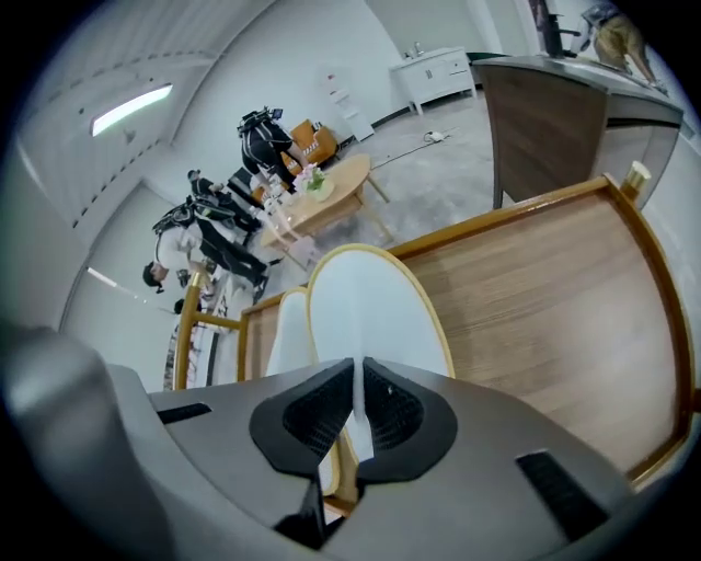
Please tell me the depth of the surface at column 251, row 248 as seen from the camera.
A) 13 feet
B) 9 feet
B
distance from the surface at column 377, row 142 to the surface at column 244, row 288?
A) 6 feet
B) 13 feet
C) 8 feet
C
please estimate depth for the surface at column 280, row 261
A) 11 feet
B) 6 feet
B
